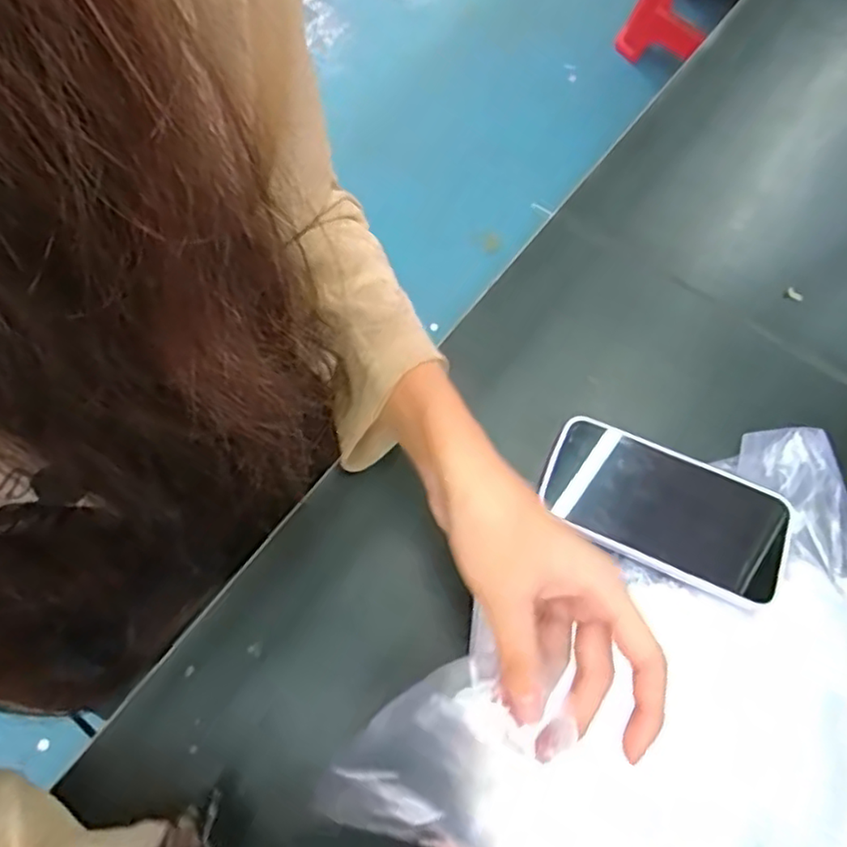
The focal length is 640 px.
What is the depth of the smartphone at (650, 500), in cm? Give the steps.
Edge pixels: (545, 466), (782, 560)
Physical size parallel to the image plane: about 16.1 cm
Size in the image = sqrt((782 - 545)^2 + (560 - 466)^2) = 255 px
Depth = focal length * physical size / size in the image = 640 * 16.1 / 255 = 40.4 cm
